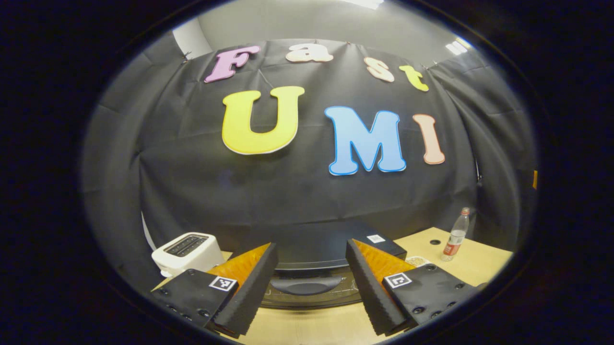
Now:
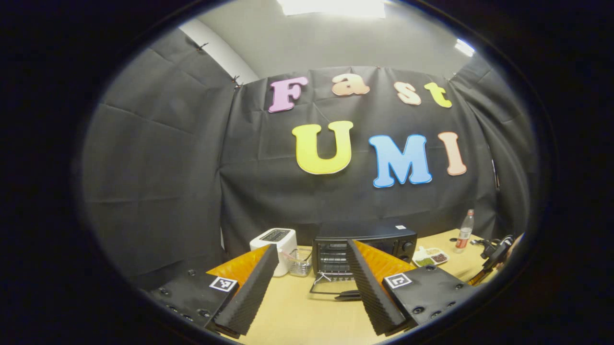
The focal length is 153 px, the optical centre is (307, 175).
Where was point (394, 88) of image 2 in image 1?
[364, 62]
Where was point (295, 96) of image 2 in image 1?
[240, 63]
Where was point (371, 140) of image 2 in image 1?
[328, 111]
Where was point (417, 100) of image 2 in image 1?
[390, 77]
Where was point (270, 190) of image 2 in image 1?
[188, 179]
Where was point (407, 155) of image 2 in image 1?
[376, 134]
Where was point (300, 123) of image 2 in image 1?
[236, 90]
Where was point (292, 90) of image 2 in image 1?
[238, 59]
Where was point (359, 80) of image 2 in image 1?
[321, 49]
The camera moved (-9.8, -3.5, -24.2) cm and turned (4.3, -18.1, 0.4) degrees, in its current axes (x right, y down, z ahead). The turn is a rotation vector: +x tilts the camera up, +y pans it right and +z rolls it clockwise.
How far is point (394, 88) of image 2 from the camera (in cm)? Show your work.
Match in image 1: (364, 62)
Lens distortion: too large to triangulate
Depth ≈ 81.2 cm
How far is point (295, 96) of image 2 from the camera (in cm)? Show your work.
Match in image 1: (240, 63)
Lens distortion: too large to triangulate
Depth ≈ 99.7 cm
